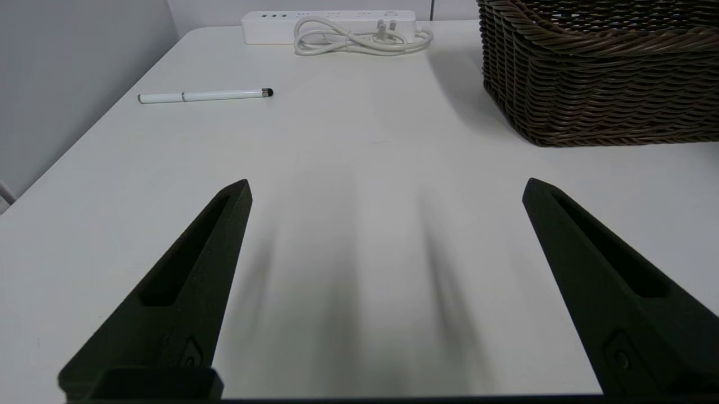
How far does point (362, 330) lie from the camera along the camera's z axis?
0.199 metres

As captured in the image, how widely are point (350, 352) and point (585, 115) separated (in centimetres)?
26.5

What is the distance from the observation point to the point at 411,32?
503mm

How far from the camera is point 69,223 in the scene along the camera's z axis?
0.267 metres

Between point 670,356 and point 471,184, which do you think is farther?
point 471,184

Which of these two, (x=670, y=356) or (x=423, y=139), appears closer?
(x=670, y=356)

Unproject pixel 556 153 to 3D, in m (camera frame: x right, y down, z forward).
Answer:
(0.170, -0.048, 0.320)

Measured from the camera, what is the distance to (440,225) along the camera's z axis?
0.841 feet

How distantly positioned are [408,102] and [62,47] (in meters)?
0.355

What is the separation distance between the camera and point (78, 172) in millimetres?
315

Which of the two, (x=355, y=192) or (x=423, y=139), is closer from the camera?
(x=355, y=192)

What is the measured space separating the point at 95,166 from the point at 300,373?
0.276 m

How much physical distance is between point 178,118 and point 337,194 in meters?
0.214

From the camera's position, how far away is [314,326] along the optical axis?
0.201 m

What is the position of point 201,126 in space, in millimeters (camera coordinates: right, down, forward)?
(-166, -82, 367)

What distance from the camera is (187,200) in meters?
0.283

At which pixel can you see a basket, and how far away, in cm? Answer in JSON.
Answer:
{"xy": [601, 95], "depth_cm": 27.8}

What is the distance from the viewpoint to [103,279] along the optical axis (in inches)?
8.96
